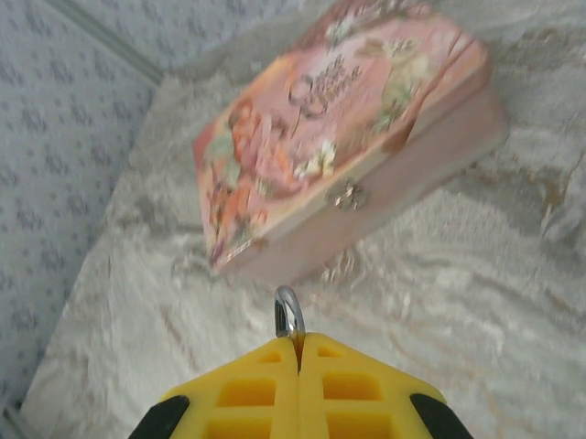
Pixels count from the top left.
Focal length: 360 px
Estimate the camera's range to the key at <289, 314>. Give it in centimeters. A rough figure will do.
I'd say 9 cm.
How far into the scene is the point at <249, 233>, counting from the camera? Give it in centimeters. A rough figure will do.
The camera is 27 cm from the point at <249, 233>.
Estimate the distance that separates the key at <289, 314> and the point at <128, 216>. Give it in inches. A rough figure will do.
~24 in
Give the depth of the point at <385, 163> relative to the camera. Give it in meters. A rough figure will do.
Around 0.24 m.
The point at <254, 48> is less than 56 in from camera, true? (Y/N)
Y
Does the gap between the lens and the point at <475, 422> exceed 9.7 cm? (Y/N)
Y
